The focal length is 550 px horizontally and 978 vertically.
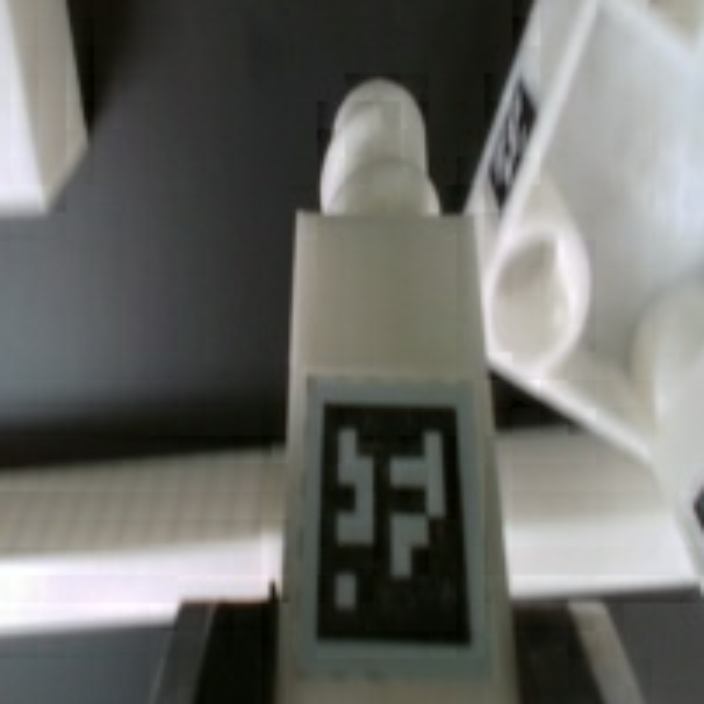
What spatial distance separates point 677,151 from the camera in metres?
0.18

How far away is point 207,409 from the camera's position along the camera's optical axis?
0.22 m

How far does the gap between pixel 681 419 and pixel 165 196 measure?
17.7cm

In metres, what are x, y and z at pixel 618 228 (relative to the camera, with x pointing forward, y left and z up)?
(0.191, -0.092, 0.024)

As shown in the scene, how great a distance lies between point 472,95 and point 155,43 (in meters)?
0.10

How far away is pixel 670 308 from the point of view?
0.634 ft

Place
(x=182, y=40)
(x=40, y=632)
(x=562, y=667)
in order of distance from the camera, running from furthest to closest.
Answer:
(x=40, y=632)
(x=182, y=40)
(x=562, y=667)

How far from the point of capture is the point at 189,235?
19.4 centimetres

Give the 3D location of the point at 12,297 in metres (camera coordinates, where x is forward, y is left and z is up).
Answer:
(0.201, 0.124, 0.011)

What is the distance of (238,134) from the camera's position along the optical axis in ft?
0.60

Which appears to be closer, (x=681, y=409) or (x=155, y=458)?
(x=681, y=409)

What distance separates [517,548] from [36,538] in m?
0.18

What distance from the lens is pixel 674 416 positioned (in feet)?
0.60

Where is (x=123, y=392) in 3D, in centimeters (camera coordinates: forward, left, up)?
(21.5, 8.9, -0.9)

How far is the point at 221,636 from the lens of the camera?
0.08m

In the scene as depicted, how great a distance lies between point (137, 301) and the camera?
7.97 inches

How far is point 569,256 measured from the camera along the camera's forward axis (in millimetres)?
166

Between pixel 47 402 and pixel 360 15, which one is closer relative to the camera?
pixel 360 15

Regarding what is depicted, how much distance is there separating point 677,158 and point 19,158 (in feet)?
0.66

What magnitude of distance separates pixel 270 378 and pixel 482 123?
0.311 feet

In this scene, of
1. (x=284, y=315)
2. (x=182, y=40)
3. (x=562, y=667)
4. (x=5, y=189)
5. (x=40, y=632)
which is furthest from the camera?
(x=40, y=632)

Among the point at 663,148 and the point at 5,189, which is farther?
the point at 663,148

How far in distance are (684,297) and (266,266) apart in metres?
0.15
